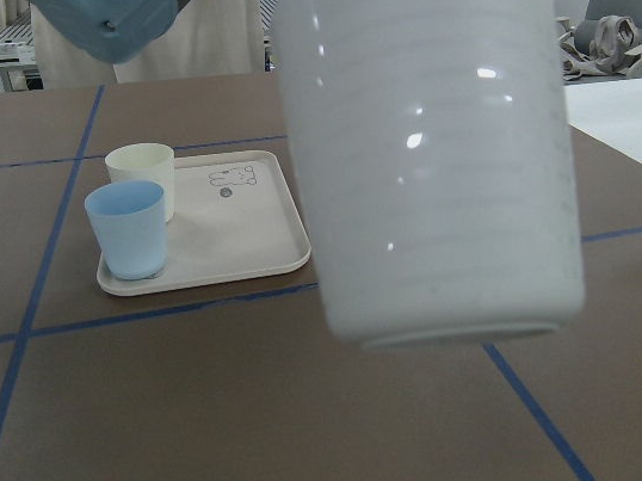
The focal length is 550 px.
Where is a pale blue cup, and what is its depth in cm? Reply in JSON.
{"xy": [118, 229], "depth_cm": 52.9}
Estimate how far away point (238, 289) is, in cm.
55.8
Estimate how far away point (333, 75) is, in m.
0.161
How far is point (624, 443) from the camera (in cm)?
39.3
